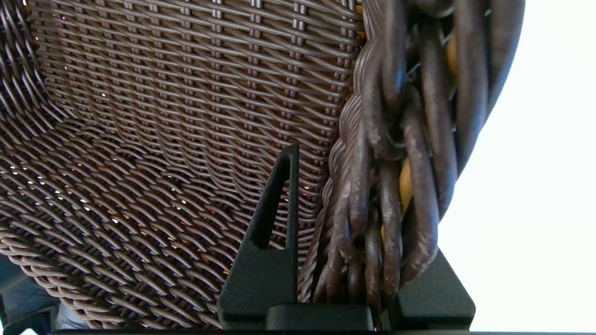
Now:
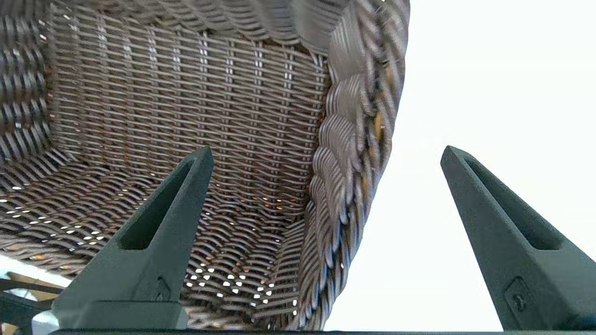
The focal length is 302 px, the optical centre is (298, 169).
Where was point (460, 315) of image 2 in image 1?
[525, 323]
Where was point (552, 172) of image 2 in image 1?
out of view
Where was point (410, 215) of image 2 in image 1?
[478, 204]
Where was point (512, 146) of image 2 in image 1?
out of view
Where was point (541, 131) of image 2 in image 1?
out of view
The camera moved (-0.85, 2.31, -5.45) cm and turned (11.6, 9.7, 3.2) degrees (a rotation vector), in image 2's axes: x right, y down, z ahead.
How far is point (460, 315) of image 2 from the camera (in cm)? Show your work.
Match in image 1: (525, 323)
Lens distortion: small
Corrected for the turn = (525, 323) rotated by (-11.6, -9.7, -3.2) degrees = (485, 374)
Disparity in y = 374 - 315 = 59 px
Pixels from centre = 374 - 169 = 205 px
Depth = (focal length * move down - pixels from centre * move ahead) / disparity = (302 * 2.31 - 205 * (-5.45)) / 59 = (697.62 - (-1117.25)) / 59 = 1814.87 / 59 = 30.8 cm
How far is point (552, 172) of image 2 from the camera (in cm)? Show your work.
Match in image 1: out of view, so can't triangulate
Depth by eye: about 27.1 cm
